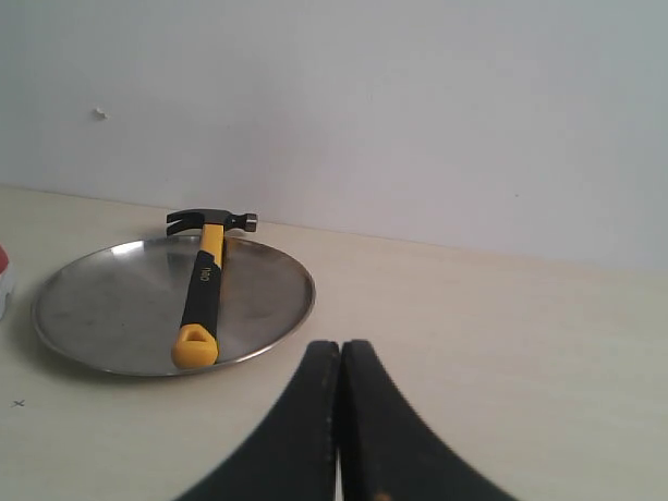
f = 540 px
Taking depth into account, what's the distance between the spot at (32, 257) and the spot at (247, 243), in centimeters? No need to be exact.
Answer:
Close to 24 centimeters.
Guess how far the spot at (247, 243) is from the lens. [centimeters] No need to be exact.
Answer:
Close to 64 centimeters.
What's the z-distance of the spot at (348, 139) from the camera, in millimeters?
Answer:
About 663 millimeters from the camera.
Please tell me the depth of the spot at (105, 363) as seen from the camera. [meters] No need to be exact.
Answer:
0.45 meters, roughly.
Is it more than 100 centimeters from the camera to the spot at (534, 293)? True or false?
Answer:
false
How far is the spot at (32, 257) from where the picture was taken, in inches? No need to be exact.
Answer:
It's roughly 24 inches from the lens.
